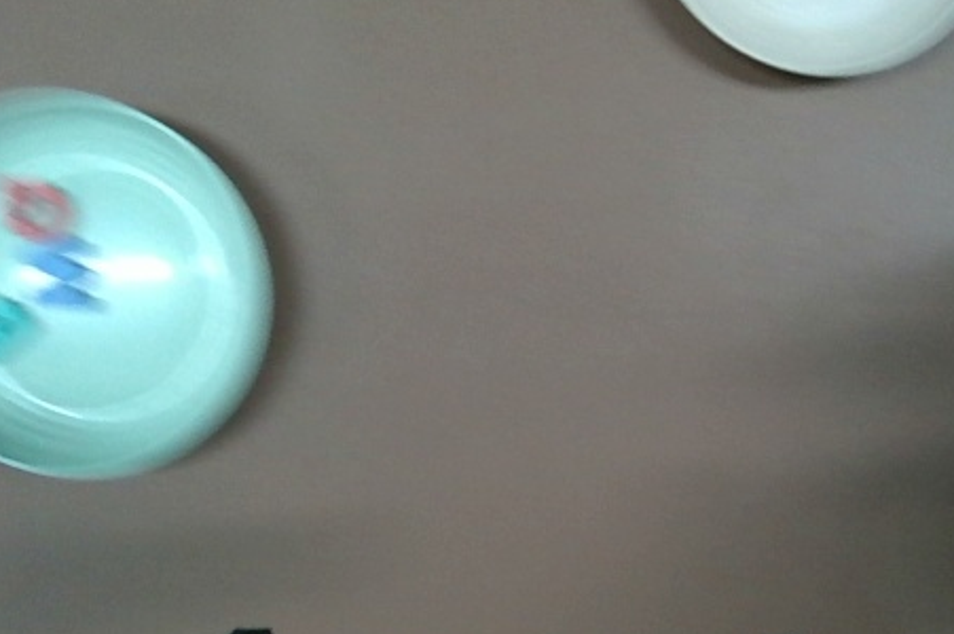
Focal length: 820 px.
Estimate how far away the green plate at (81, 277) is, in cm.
43.1
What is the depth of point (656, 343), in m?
0.477
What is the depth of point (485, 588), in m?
0.480
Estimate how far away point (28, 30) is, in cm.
43.9
